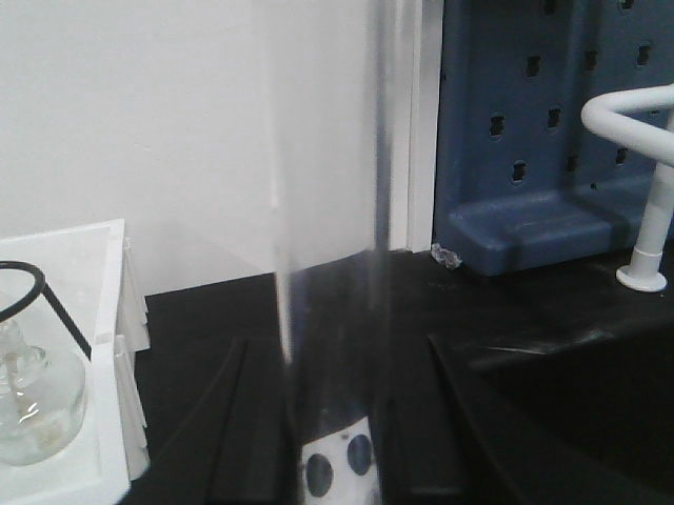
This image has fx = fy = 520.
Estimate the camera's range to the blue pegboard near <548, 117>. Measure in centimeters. Approximately 55.0 centimeters
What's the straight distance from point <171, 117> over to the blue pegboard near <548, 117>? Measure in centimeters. Approximately 38.2 centimeters
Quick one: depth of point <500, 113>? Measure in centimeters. Approximately 53.3 centimeters
